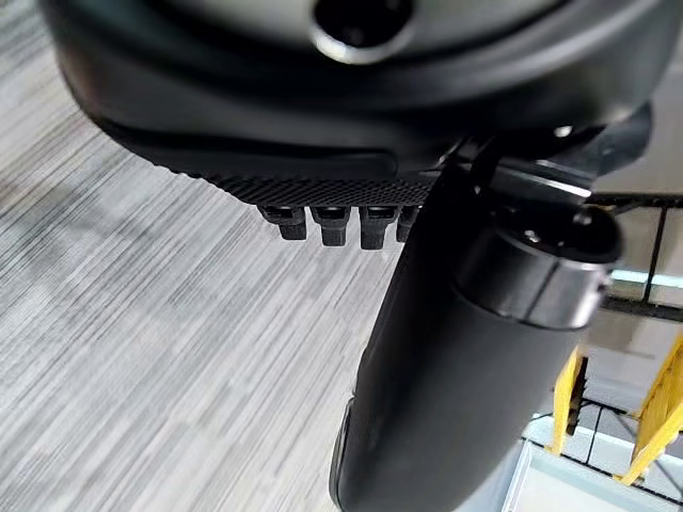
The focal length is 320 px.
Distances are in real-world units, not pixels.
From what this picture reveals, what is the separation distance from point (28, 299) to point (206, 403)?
420mm

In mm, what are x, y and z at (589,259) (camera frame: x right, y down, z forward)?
(37, -1, 52)

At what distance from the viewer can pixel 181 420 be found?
735mm

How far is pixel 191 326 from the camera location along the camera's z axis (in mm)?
707

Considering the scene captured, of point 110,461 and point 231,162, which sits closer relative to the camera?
point 231,162

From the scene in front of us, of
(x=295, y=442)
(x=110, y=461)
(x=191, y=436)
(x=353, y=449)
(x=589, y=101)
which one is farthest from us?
(x=295, y=442)

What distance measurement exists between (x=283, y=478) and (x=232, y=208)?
88.9 cm

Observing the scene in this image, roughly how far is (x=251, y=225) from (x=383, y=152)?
2.476 ft

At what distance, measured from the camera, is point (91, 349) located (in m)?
0.571

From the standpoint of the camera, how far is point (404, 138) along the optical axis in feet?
0.182

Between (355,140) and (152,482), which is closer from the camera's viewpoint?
(355,140)

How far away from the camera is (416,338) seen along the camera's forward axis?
6.7 centimetres

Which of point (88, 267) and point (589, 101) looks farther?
point (88, 267)

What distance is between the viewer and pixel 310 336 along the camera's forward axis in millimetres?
1017

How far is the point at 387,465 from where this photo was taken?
0.089 meters

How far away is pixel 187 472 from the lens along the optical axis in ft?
2.544

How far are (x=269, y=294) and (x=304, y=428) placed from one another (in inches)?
21.00

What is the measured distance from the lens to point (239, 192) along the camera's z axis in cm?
10.0

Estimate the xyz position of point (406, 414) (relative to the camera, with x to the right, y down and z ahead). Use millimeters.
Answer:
(11, 34, 76)

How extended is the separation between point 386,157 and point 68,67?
0.171ft

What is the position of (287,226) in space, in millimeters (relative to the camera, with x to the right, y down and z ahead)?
(-37, -22, 172)

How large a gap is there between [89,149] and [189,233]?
0.205m

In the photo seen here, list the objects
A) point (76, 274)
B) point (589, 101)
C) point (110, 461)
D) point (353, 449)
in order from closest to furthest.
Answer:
point (589, 101) < point (353, 449) < point (76, 274) < point (110, 461)
